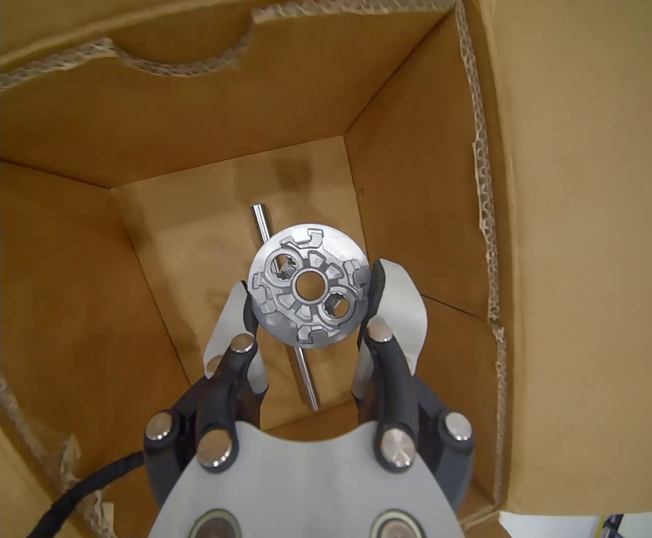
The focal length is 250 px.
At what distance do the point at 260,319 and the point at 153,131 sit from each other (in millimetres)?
128

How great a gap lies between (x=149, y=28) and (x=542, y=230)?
0.559ft

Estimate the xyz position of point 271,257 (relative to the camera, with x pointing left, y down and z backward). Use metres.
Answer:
(0.022, -0.004, -0.112)

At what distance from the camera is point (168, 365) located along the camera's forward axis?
22.4 cm

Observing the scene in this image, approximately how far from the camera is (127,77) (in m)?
0.090

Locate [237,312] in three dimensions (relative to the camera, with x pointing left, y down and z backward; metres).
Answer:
(0.035, 0.019, -0.104)

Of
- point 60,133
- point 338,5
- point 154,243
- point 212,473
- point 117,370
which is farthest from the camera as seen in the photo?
point 154,243

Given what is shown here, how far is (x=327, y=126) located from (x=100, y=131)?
158mm

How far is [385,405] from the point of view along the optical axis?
0.216 feet

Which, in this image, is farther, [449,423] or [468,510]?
[468,510]

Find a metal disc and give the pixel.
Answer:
[308, 289]

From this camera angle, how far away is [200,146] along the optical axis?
18.1 cm

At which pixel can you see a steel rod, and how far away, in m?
(305, 380), 0.266 m

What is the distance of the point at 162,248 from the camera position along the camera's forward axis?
226 millimetres

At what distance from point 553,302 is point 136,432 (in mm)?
257

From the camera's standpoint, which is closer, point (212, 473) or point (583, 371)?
point (212, 473)

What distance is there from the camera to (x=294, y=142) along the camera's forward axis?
229mm

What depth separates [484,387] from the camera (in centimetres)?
14.2

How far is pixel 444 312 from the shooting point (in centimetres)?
16.2
